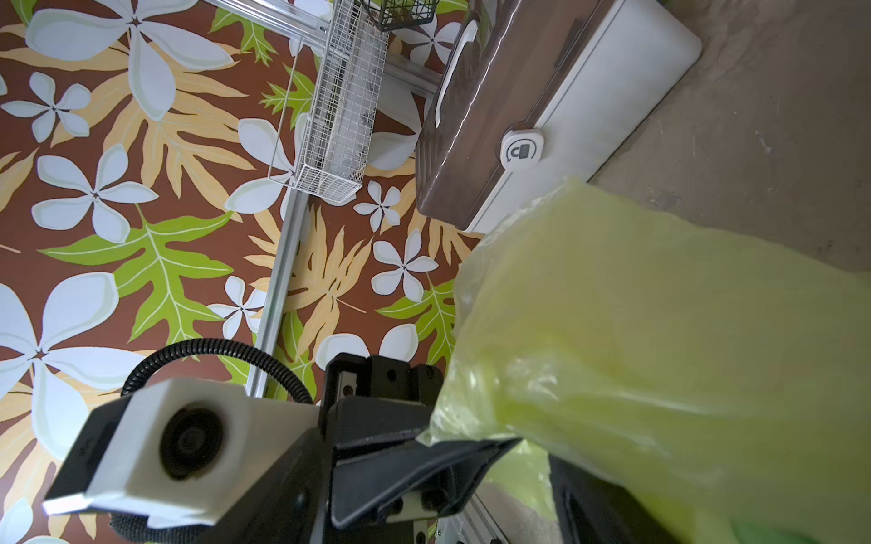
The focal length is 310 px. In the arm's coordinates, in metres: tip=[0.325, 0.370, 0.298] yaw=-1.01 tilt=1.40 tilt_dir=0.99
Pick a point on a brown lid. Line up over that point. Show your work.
Brown lid: pixel (515, 63)
Going straight down, the gripper lands at: (469, 448)
Offset right in the image ≈ 0.009 m
Offset up in the image ≈ 0.330 m
Image right, in the arm's axes = (cos(yaw), sin(yaw)) = (cos(-1.01), sin(-1.01)) = (0.532, -0.847)
Image up, in the arm's axes = (-sin(yaw), cos(yaw)) = (0.847, 0.532)
Move = offset right × image right + offset up × image up = 0.009 × (0.532, -0.847) + 0.330 × (0.847, 0.532) = (0.284, 0.168) m
New position = tip + move = (0.325, 0.370) + (0.284, 0.168) = (0.609, 0.538) m
Length of the move = √(0.284² + 0.168²) = 0.330 m
Lined up before moving (within 0.02 m)? 0.330 ≥ 0.02, so no
